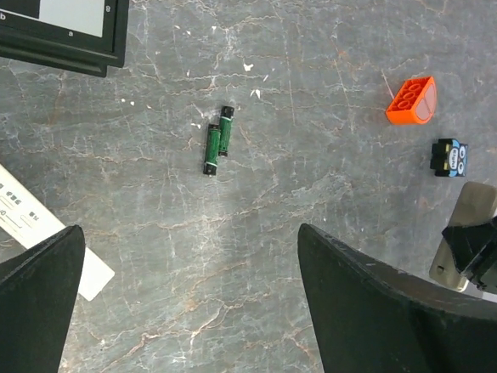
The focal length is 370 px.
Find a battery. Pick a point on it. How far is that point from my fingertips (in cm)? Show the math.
Where the fingertips would meet: at (190, 234), depth ≈ 14.9 cm
Battery: at (212, 132), depth ≈ 30.5 cm
Ahead = object depth - fingertip depth = 30.5 - 14.9 = 15.6 cm
Right of the fingertips ≈ 1.6 cm
Down from the fingertips ≈ -6.6 cm
Straight-line distance = sqrt(ahead^2 + right^2 + down^2) = sqrt(15.6^2 + 1.6^2 + (-6.6)^2) = 17.0 cm
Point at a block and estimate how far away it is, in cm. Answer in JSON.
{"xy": [410, 110], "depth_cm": 42.2}
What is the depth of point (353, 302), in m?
0.098
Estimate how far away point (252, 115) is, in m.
0.336
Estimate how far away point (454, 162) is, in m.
0.514
